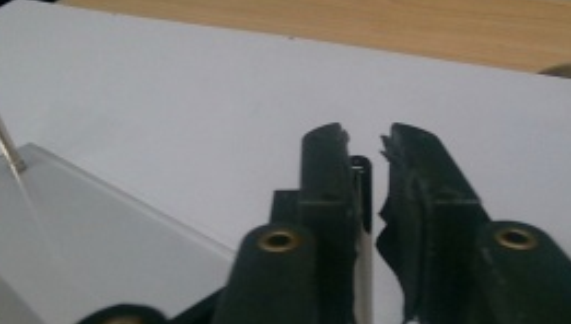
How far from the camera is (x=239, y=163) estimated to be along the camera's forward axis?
215mm

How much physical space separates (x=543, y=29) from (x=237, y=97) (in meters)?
0.171

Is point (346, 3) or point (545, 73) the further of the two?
point (346, 3)

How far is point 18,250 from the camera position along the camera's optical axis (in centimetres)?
22.0

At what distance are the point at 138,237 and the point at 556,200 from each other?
0.520 ft

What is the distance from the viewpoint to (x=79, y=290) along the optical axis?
0.626 ft

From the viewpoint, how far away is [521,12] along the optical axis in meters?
0.263

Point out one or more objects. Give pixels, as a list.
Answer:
- thin upright metal pin (362, 276)

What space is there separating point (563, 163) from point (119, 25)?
335 millimetres

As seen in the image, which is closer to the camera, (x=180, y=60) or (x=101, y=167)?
(x=101, y=167)

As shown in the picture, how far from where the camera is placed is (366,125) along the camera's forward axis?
20.6cm

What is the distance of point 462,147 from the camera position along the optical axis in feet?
0.590

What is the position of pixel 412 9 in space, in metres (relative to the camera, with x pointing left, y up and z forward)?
(-0.084, 0.100, 0.302)

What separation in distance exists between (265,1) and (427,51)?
16.4 centimetres

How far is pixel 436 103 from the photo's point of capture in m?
0.202

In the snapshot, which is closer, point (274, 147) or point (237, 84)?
point (274, 147)

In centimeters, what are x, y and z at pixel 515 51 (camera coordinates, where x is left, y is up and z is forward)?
(-12.2, 5.9, 24.0)

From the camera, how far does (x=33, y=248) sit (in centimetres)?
21.7
